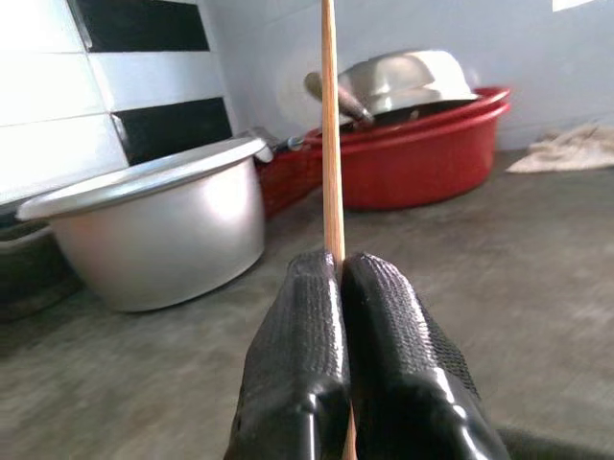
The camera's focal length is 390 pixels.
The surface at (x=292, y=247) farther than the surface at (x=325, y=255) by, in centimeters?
35.3 centimeters.

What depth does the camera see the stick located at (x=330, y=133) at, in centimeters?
12.7 centimeters.

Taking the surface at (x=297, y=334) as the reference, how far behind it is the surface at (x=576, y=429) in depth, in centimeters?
9.3 centimeters.

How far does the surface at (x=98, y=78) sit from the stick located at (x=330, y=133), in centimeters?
65.5 centimeters.

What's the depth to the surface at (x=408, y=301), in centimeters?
6.9 centimeters.

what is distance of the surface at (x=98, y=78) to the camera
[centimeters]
63.4 centimeters.

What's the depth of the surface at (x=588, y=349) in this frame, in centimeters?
19.2 centimeters.

